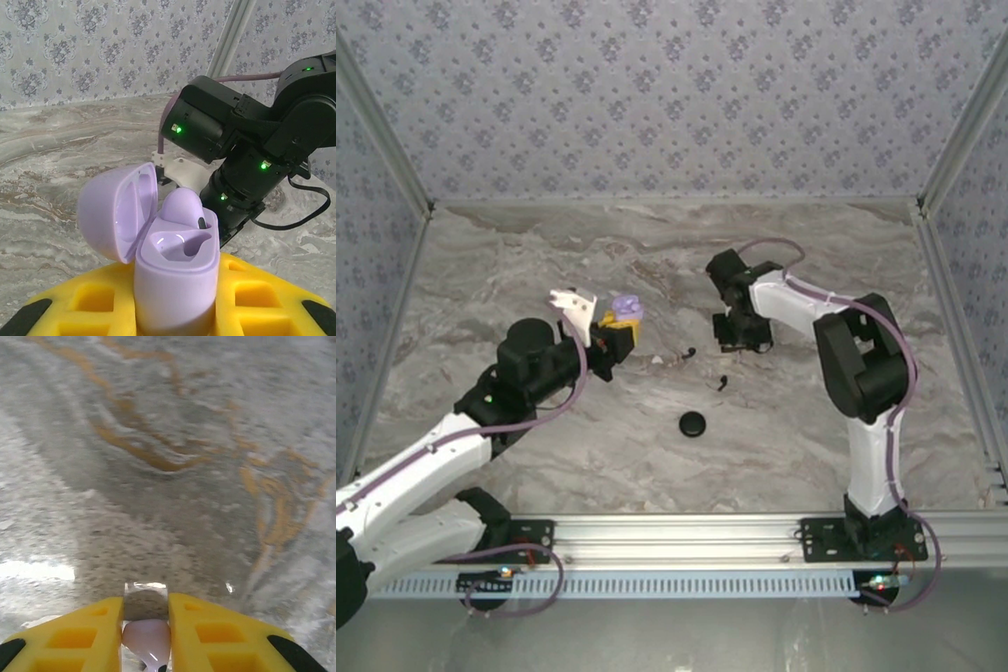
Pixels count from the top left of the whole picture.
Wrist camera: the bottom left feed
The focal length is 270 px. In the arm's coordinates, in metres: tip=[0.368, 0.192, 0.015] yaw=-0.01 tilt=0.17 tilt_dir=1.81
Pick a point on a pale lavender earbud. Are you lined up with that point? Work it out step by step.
Pale lavender earbud: pixel (146, 638)
Going straight down, the gripper lands at: (145, 605)
Offset right in the picture ≈ 0.001 m
Offset up in the picture ≈ -0.005 m
Picture right, in the arm's axes = (cos(yaw), sin(yaw)) = (cos(-0.01), sin(-0.01)) = (1.000, -0.010)
Picture up, in the arm's axes = (-sin(yaw), cos(yaw)) = (0.010, 1.000)
Move = offset right × picture right + offset up × picture up = 0.001 × (1.000, -0.010) + (-0.005) × (0.010, 1.000) = (0.001, -0.005) m
New position = tip + move = (0.368, 0.192) + (0.001, -0.005) = (0.369, 0.187) m
Distance to move = √(0.001² + (-0.005)²) = 0.005 m
Lined up (within 0.02 m)? 0.005 < 0.02, so yes
